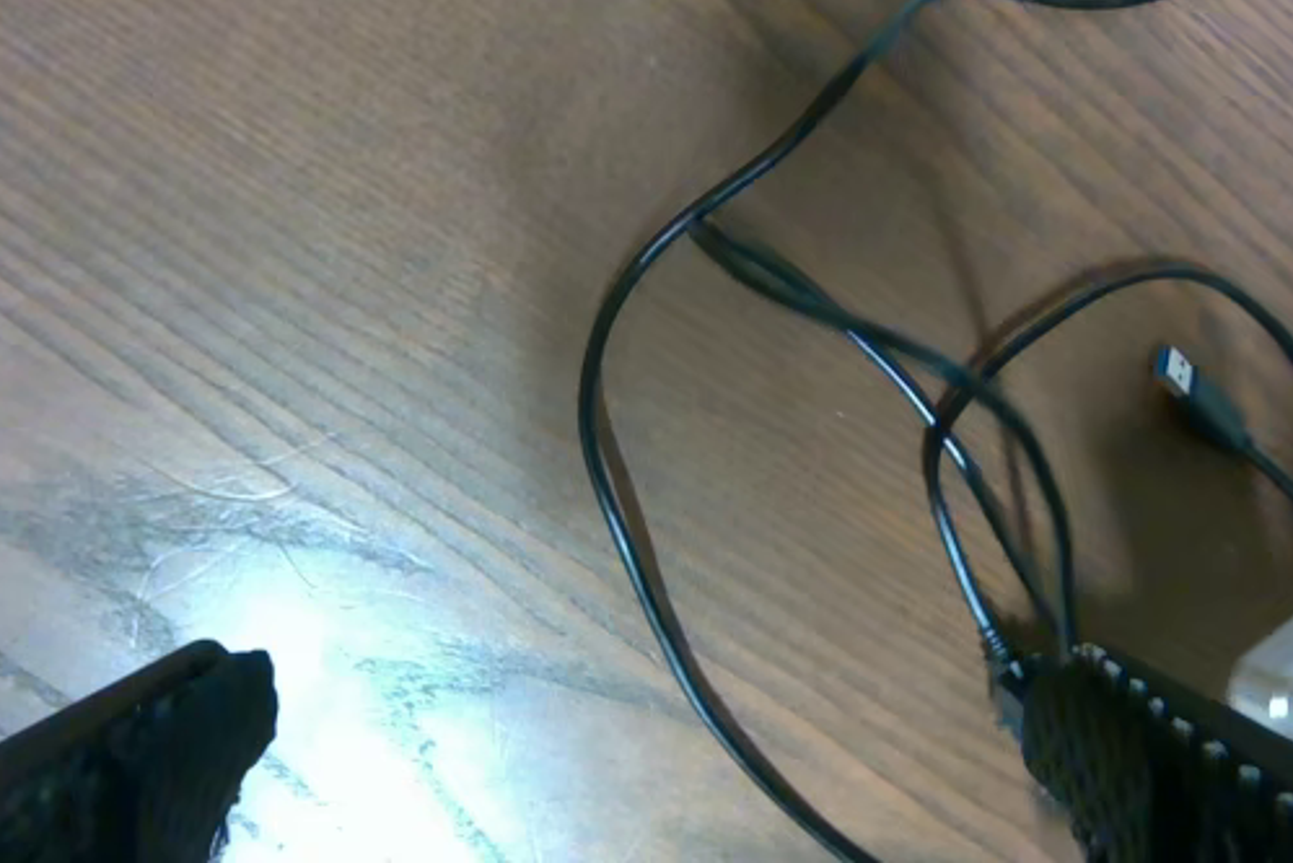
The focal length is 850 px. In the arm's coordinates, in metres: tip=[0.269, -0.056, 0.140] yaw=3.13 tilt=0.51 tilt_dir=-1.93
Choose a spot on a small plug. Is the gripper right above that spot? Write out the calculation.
Small plug: pixel (1211, 410)
Spot straight below the gripper: (553, 526)
Gap right in the picture ≈ 0.217 m
Gap up in the picture ≈ 0.037 m
Picture right, in the arm's axes = (cos(yaw), sin(yaw)) = (cos(3.13), sin(3.13)) = (-1.000, 0.012)
Picture up, in the arm's axes = (-sin(yaw), cos(yaw)) = (-0.012, -1.000)
Move = gap right × picture right + gap up × picture up = 0.217 × (-1.000, 0.012) + 0.037 × (-0.012, -1.000) = (-0.217, -0.034) m
Target = tip + move = (0.269, -0.056) + (-0.217, -0.034) = (0.052, -0.090) m
Distance to move = √((-0.217)² + (-0.034)²) = 0.220 m
Lined up (within 0.02 m)? 0.220 ≥ 0.02, so no
